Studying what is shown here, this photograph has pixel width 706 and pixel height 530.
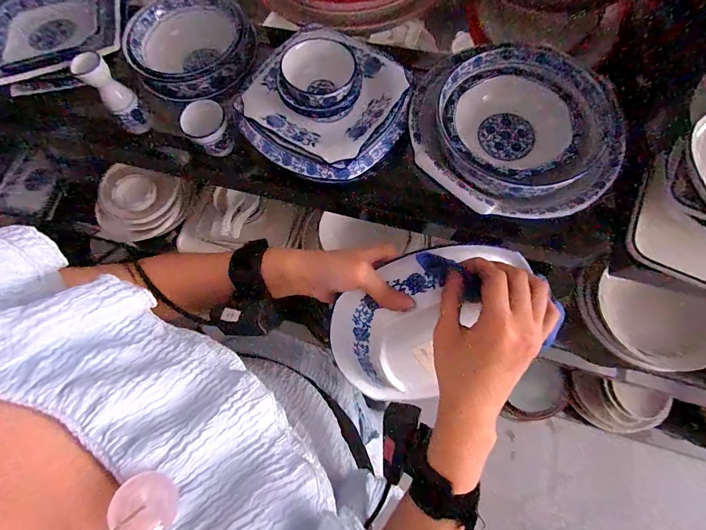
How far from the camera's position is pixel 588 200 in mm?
455

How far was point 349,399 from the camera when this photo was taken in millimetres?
442

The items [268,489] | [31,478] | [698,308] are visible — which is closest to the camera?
[31,478]

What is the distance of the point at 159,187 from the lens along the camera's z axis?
0.880 metres

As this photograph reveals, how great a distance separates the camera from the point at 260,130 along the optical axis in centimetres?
49.1

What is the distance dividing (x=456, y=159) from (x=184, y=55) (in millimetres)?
510

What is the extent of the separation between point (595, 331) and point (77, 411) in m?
0.858

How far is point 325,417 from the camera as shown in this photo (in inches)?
15.15

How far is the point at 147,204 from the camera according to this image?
0.875 m

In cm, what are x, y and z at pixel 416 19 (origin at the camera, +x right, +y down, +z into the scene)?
(10.9, -41.8, 59.3)

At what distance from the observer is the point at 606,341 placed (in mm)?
725

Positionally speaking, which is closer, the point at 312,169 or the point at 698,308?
the point at 312,169

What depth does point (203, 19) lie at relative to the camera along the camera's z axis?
58.9cm

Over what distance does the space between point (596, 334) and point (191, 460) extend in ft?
2.655

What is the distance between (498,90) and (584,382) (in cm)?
98.8

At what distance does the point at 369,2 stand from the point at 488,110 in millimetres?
274

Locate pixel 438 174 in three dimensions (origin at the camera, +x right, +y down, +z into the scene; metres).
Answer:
(0.116, -0.123, 0.472)

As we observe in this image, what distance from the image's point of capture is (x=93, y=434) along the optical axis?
0.584 ft

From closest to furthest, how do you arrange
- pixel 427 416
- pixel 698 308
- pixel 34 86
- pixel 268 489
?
pixel 268 489
pixel 427 416
pixel 34 86
pixel 698 308

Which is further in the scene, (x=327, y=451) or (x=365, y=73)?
(x=365, y=73)

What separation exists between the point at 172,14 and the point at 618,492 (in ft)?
8.274

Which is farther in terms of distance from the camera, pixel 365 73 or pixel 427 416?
pixel 365 73

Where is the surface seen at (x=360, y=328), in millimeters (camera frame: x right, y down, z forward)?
(8, 61, 334)
